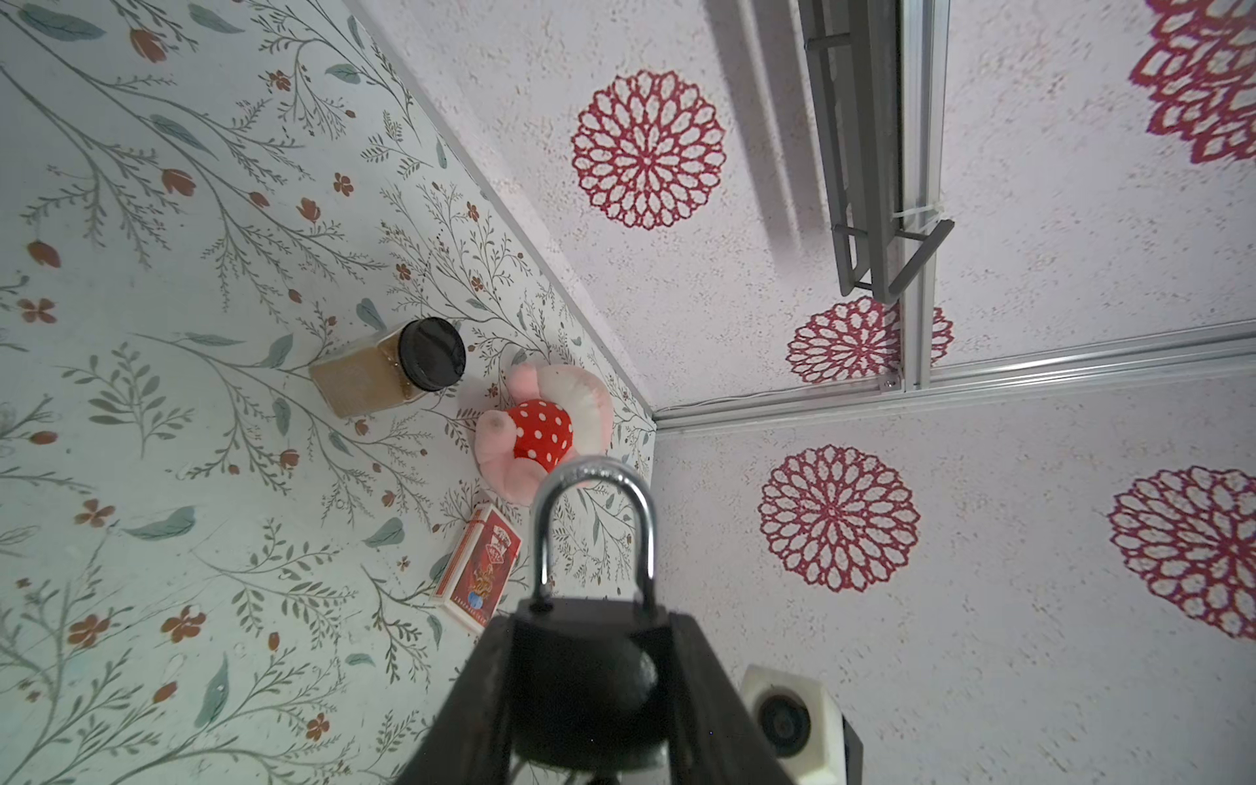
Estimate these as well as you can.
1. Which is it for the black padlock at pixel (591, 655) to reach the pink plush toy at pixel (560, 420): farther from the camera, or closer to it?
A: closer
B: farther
B: farther
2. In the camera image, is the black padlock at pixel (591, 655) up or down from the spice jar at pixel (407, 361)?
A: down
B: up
A: down
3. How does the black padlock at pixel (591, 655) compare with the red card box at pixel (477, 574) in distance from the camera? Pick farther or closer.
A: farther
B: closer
B: closer
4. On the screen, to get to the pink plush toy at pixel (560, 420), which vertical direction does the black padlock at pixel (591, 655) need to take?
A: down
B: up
B: up
